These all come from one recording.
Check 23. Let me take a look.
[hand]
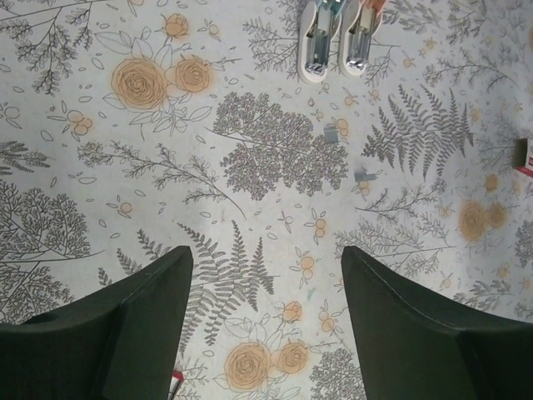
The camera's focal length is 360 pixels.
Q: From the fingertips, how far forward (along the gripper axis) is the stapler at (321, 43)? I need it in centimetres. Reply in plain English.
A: 22.4 cm in the pointing direction.
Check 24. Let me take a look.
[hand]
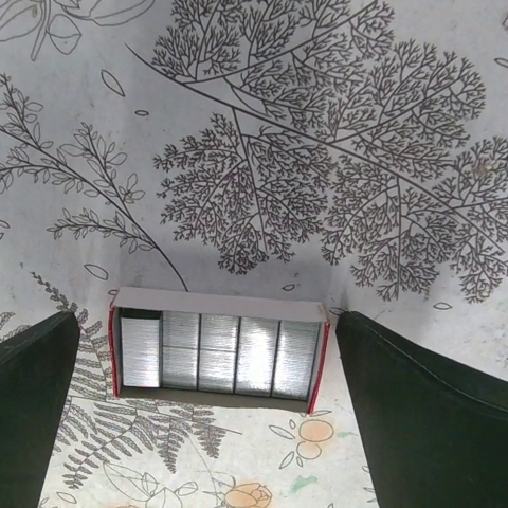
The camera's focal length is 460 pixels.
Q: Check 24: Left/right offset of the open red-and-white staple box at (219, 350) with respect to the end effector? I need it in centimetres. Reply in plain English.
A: My estimate is 0.3 cm right.
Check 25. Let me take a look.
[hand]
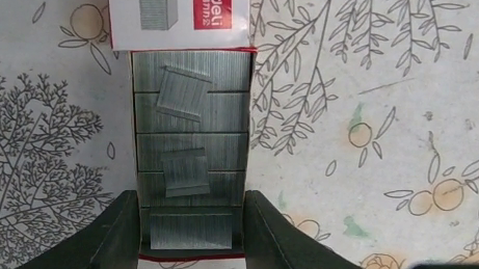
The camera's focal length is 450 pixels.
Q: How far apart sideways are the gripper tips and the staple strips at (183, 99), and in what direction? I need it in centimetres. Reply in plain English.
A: About 0.3 cm left.
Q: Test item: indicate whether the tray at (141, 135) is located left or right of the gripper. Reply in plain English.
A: The answer is left.
